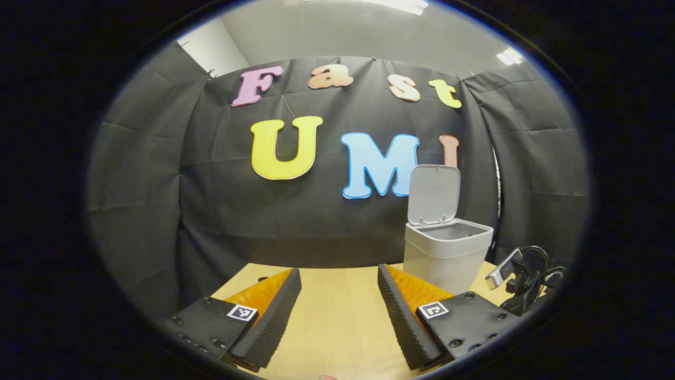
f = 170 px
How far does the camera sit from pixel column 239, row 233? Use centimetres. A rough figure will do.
Around 72 centimetres.
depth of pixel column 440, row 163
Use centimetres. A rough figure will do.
That's 79 centimetres.
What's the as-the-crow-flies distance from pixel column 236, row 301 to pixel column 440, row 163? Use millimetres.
Somewhere around 1004 millimetres.
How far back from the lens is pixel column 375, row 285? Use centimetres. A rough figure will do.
Its depth is about 58 centimetres.
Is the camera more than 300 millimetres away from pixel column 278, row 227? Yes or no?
Yes.
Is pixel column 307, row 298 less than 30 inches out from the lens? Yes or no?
Yes.
